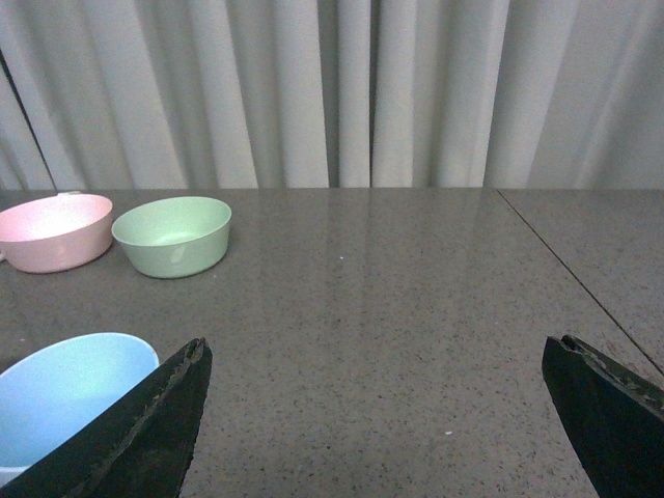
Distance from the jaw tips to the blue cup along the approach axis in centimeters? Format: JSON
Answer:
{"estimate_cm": 7}
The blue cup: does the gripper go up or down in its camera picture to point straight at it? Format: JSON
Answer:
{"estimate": "down"}
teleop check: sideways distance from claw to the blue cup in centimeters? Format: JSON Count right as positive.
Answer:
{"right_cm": -15}
